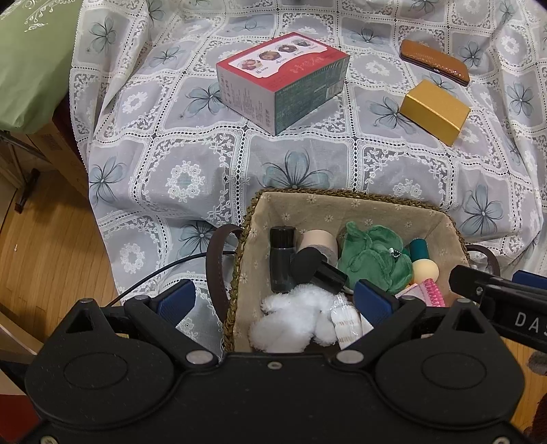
the red box at (281,80) observed depth:
22.6 centimetres.
lens-to-black bottle at (281,259) distance:
25.8 centimetres.
the point at (105,225) compared to the basket at (251,239), nearer:
The basket at (251,239).
the white fluff at (295,323) distance from the red box at (281,80):
23.2 centimetres.
the white fluff at (295,323) z distance from camera:
21.4 centimetres.
camera range to the point at (411,241):
27.2 centimetres.
the point at (188,40) observed depth:
37.7 centimetres.
